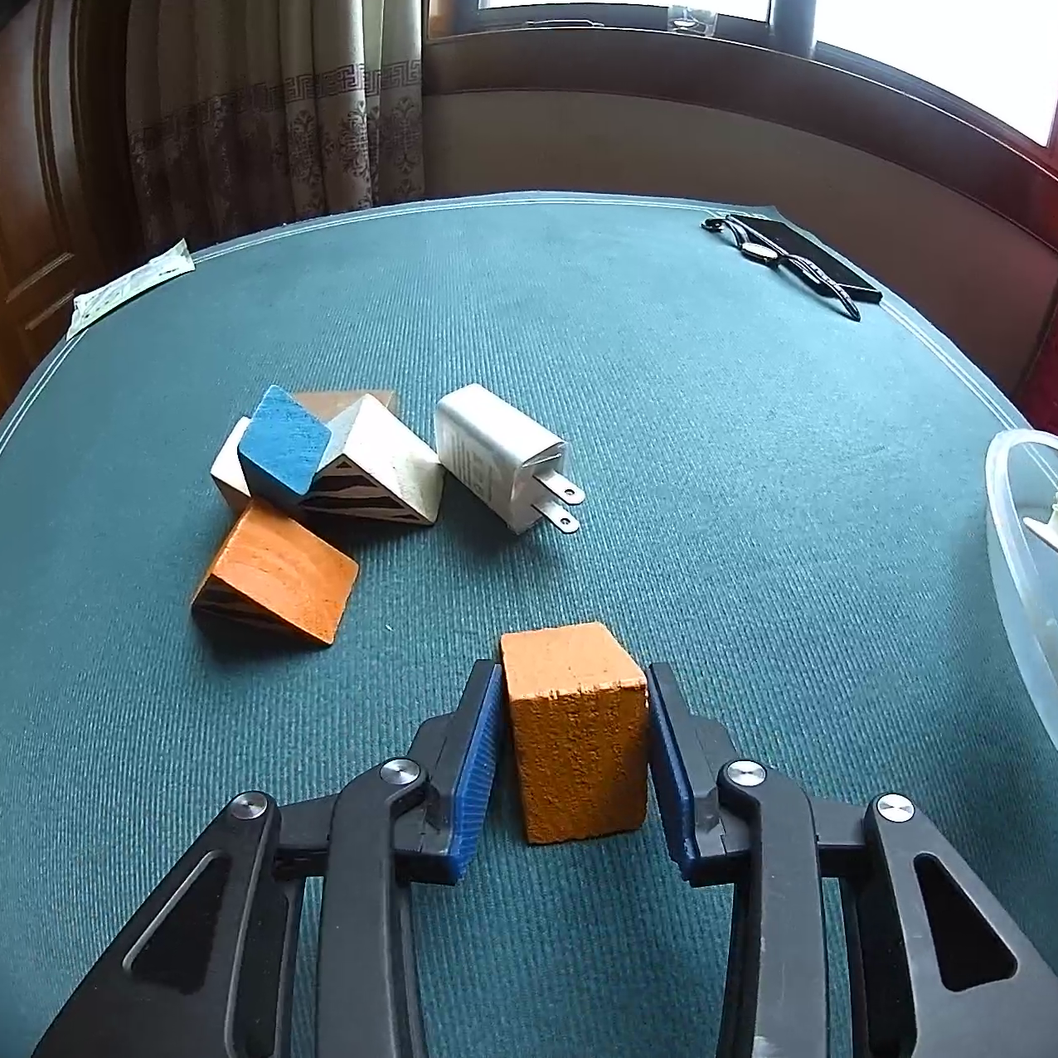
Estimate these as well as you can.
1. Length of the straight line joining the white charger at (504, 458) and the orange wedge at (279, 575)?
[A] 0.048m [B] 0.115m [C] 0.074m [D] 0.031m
[C] 0.074m
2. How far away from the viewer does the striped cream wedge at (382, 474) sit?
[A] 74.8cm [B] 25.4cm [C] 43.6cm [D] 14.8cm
[D] 14.8cm
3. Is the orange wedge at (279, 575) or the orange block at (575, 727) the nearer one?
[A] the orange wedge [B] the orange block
[B] the orange block
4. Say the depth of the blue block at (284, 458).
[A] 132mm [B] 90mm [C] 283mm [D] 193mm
[A] 132mm
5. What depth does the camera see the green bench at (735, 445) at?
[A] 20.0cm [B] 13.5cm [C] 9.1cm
[A] 20.0cm
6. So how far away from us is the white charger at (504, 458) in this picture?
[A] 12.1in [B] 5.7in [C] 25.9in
[B] 5.7in
